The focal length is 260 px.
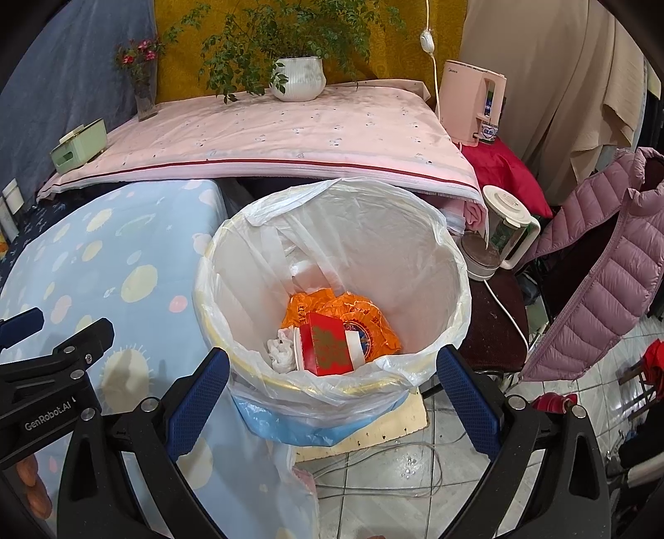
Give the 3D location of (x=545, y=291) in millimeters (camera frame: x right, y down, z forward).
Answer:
(587, 36, 532)

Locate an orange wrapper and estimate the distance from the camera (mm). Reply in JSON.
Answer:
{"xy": [365, 314], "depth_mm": 372}

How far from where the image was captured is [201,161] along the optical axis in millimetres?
337

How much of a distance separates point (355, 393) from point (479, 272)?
0.55 meters

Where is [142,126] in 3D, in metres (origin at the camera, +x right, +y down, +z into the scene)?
(-0.708, -0.566, 0.626)

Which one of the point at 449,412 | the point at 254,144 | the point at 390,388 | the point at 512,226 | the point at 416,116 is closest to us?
the point at 390,388

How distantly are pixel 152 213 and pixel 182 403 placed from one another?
34.1cm

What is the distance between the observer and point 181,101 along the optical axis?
817 mm

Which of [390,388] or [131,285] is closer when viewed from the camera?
[390,388]

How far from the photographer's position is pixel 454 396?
0.09 metres

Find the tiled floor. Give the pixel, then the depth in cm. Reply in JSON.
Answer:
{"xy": [394, 476], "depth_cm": 65.4}

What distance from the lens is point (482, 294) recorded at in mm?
558

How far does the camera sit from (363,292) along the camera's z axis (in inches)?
15.65

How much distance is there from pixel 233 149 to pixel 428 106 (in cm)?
60.4

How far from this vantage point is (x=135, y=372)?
0.15 m

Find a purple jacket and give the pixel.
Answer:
(614, 265)

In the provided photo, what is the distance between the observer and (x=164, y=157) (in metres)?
0.34

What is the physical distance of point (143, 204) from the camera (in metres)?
0.31

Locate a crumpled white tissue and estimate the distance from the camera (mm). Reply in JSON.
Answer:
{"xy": [279, 350], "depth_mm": 342}

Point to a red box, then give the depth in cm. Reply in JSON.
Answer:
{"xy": [327, 344], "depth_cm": 29.5}

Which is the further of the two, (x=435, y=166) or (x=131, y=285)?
(x=435, y=166)

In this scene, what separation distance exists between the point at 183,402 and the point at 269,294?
27.5cm

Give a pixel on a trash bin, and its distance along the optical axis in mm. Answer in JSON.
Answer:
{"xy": [431, 231], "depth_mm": 258}
